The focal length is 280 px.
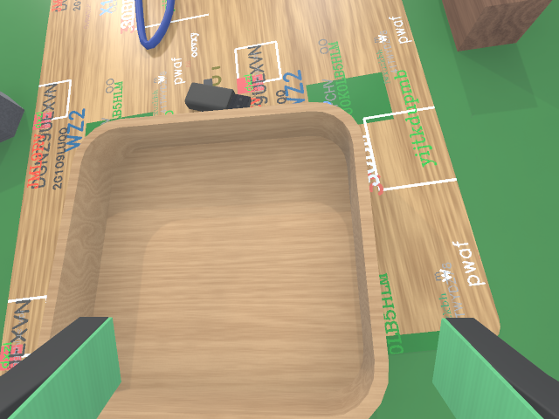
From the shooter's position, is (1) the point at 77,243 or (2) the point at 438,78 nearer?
(1) the point at 77,243

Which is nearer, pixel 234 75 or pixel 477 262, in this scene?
pixel 477 262

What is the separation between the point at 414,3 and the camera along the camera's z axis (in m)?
0.193

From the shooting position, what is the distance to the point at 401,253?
0.151 m

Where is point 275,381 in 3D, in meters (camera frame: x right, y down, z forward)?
(-0.002, 0.086, 0.139)

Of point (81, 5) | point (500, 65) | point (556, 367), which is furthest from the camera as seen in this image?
point (81, 5)

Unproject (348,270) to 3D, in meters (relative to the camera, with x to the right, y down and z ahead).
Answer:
(0.037, 0.033, 0.149)

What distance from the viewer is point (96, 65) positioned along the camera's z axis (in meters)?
0.211

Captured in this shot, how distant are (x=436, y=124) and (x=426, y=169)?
0.100ft

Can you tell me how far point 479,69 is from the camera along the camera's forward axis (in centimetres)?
17.5

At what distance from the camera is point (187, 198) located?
171mm

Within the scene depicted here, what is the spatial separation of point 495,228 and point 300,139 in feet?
0.388

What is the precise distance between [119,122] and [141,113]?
39 millimetres

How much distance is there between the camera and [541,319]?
136mm

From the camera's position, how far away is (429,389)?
13.4 cm

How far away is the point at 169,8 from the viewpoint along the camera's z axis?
210mm

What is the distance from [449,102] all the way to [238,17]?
159mm
